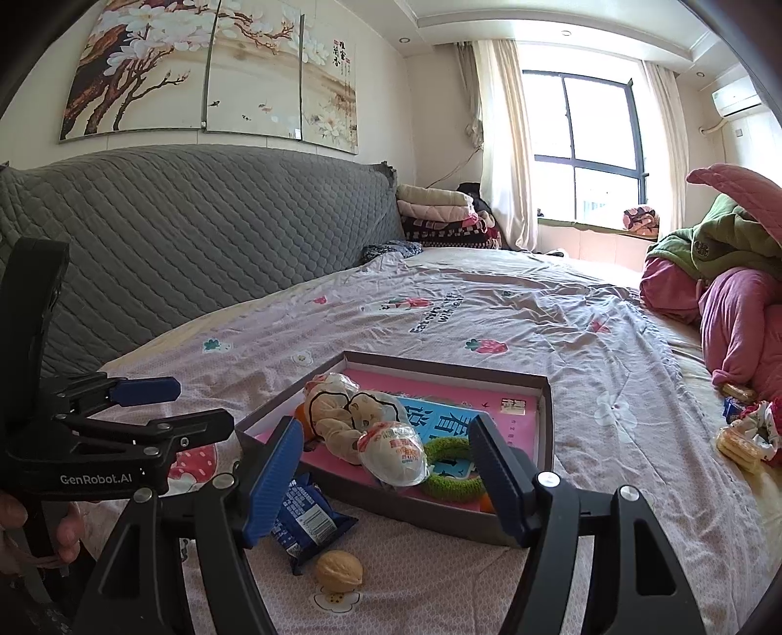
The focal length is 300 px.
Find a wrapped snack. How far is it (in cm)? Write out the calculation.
Pixel: (391, 451)
Endpoints: (362, 466), (422, 444)
Apparent size = sqrt((422 - 362)**2 + (466 - 444)**2) = 64 px
Physical size ~ 4.9 cm
Distance = focal length * physical size / apparent size = 300 * 4.9 / 64 = 23.0 cm
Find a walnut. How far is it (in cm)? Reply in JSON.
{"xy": [339, 570], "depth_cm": 15.5}
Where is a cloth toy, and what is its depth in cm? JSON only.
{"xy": [341, 415], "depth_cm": 28.3}
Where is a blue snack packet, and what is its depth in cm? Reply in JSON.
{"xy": [303, 512], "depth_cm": 19.8}
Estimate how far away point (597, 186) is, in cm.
243.7
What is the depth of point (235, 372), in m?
0.455
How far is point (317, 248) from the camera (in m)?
1.202
